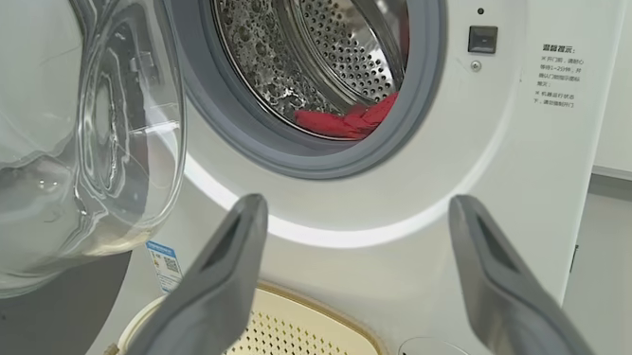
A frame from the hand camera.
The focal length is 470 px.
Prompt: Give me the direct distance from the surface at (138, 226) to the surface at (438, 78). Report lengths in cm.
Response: 26.9

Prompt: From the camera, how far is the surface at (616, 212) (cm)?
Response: 87.5

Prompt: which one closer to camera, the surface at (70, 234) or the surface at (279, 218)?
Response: surface at (70, 234)

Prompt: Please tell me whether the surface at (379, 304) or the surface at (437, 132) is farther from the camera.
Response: surface at (379, 304)

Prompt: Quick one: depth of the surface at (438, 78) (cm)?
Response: 38.9

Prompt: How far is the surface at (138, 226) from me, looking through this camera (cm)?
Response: 36.0

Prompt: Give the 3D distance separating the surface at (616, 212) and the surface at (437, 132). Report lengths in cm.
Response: 67.9

